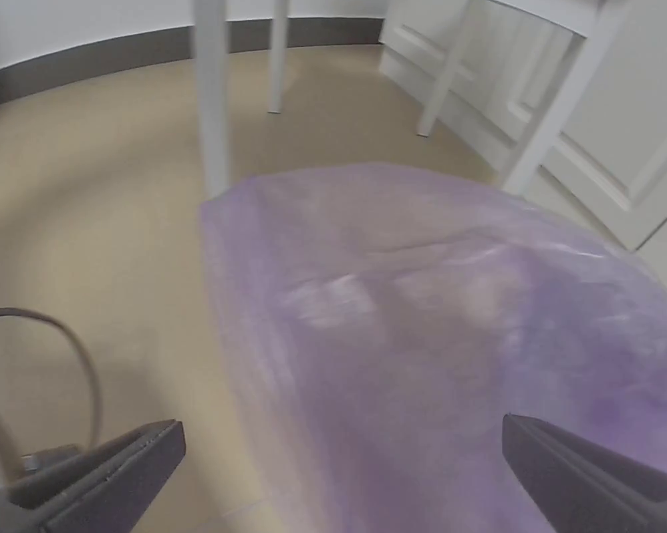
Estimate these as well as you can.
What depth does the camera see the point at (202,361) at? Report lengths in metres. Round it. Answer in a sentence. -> The scene depth at the point at (202,361) is 0.37 m.
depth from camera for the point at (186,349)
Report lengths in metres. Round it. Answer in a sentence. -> The camera sees the point at (186,349) at a depth of 0.37 m.
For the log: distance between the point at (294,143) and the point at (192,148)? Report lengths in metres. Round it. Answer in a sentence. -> The point at (294,143) and the point at (192,148) are 0.19 m apart.
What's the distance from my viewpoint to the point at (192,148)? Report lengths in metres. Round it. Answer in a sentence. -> The point at (192,148) sits 0.58 m from the camera.
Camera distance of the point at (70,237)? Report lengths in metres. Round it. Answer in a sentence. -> From where the picture was taken, the point at (70,237) is about 0.44 m away.
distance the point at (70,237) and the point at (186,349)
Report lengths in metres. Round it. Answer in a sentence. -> The direct distance between the point at (70,237) and the point at (186,349) works out to 0.27 m.
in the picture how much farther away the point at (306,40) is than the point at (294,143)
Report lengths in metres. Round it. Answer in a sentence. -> From the viewpoint, the point at (306,40) is farther than the point at (294,143) by approximately 0.31 m.
